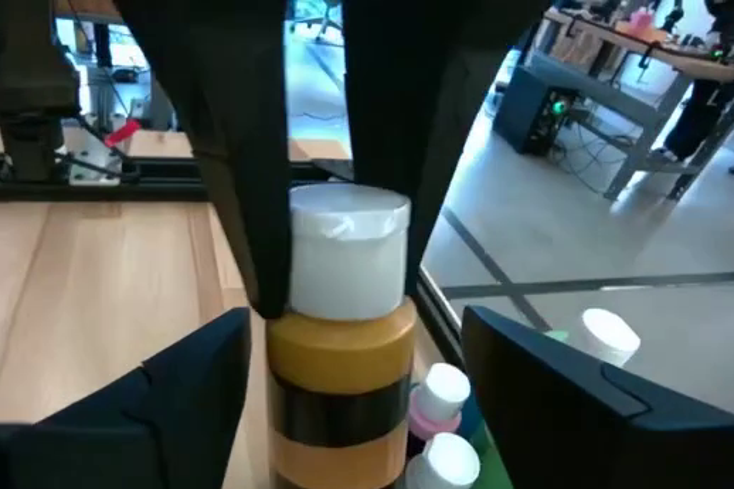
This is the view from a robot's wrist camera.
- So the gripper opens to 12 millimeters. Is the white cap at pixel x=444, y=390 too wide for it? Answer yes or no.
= yes
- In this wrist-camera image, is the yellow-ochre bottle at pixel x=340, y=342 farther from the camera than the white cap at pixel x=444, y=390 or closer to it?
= closer
